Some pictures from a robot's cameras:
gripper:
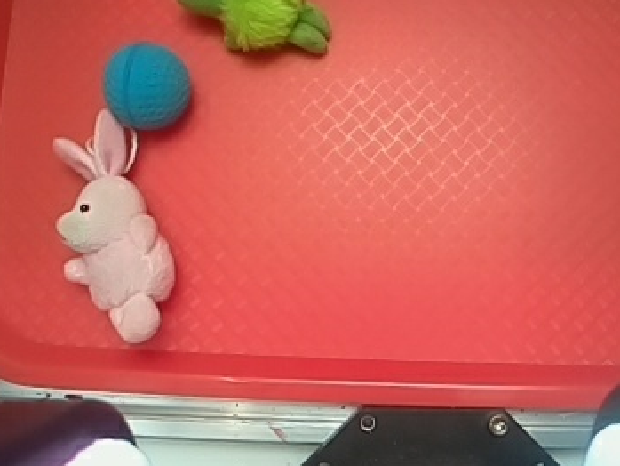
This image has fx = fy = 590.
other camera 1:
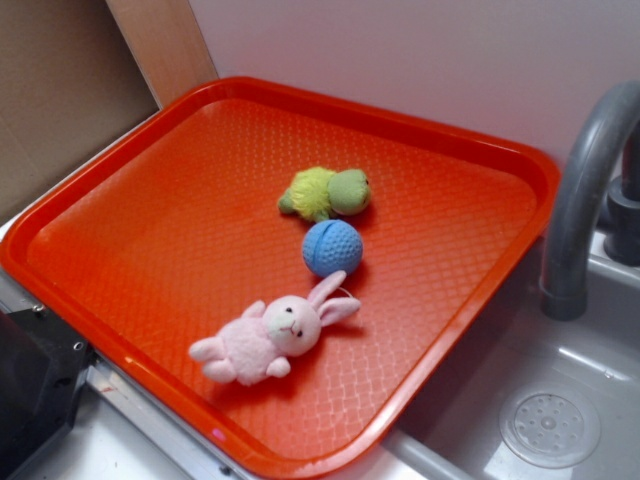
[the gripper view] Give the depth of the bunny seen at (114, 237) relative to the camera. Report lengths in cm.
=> 29.3
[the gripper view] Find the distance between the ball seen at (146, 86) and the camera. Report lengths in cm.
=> 29.7
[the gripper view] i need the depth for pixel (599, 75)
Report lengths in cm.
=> 30.5
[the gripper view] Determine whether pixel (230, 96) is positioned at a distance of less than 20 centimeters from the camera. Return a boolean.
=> false
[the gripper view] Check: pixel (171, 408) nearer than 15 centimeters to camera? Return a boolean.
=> false
